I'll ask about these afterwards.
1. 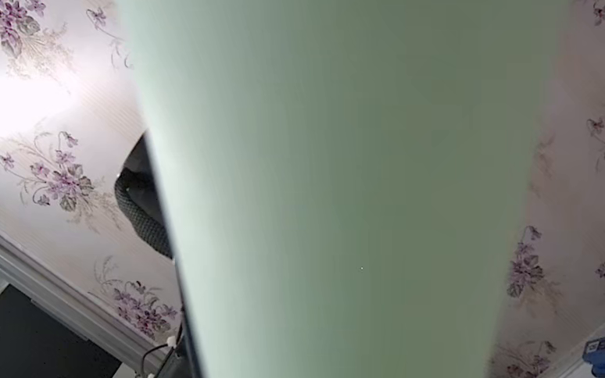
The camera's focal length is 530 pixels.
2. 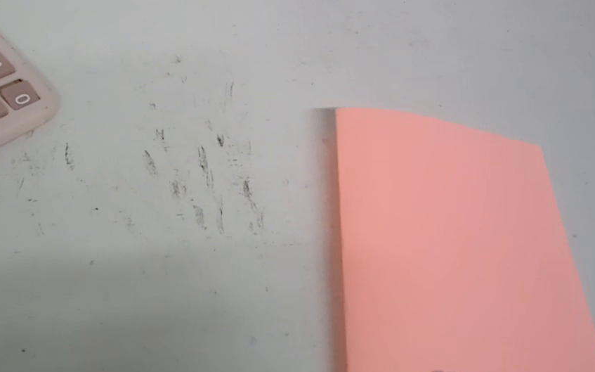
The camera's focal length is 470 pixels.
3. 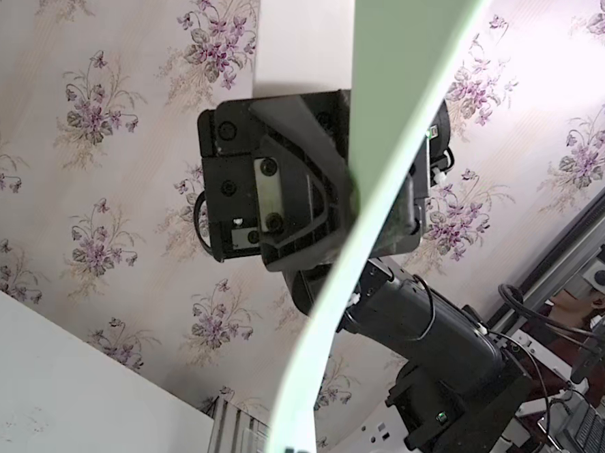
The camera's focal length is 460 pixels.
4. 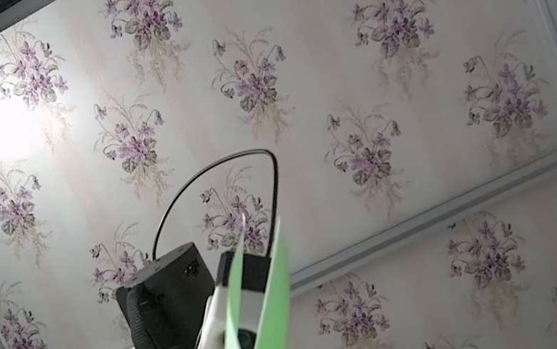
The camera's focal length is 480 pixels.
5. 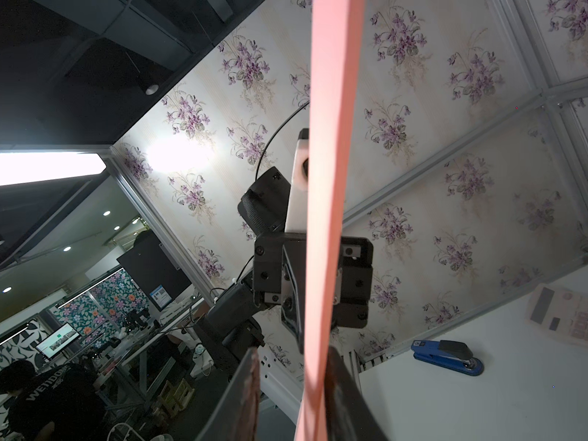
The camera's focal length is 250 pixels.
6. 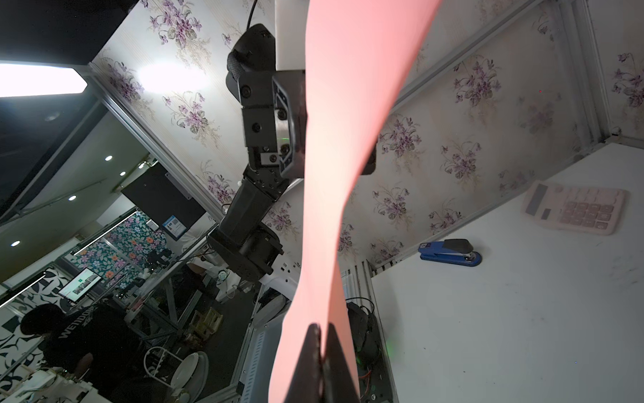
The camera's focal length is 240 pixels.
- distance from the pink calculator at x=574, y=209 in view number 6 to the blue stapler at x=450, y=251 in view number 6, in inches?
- 10.2 inches
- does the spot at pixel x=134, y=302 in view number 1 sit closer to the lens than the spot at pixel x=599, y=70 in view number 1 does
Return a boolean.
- False
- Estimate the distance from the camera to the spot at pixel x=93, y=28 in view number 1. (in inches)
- 27.4 inches
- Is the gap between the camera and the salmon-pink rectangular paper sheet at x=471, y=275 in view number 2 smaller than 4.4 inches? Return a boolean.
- False
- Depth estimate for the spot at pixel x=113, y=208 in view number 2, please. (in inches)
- 7.8 inches
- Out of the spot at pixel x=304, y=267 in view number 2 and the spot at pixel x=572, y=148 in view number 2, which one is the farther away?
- The spot at pixel x=572, y=148 in view number 2
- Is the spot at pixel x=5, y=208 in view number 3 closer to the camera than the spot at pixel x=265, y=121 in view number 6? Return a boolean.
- False
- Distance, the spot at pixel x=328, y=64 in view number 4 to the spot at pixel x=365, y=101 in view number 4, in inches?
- 3.2 inches
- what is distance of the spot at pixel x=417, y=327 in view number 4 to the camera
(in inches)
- 33.5 inches
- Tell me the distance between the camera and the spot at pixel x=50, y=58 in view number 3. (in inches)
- 26.0 inches
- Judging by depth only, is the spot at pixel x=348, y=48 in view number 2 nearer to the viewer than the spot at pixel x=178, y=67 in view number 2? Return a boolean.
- False
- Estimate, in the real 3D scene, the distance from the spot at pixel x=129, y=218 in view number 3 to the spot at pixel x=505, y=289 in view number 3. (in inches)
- 22.8 inches
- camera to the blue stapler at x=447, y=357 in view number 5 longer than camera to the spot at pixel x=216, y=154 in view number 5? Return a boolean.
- False
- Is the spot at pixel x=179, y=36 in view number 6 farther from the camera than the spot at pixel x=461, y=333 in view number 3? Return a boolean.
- True
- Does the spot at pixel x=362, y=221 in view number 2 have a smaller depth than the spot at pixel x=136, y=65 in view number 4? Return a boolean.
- True
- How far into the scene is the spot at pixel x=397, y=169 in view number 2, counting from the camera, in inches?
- 9.8 inches
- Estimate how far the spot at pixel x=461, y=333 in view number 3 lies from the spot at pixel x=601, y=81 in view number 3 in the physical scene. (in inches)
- 19.5 inches
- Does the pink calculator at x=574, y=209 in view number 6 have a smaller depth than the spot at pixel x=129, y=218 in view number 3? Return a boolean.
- True
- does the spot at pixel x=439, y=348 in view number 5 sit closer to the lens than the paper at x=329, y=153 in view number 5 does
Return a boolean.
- False
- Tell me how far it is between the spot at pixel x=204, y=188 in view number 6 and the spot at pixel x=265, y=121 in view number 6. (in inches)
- 26.7 inches
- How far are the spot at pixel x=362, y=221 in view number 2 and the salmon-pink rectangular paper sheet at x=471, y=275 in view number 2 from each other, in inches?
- 1.9 inches
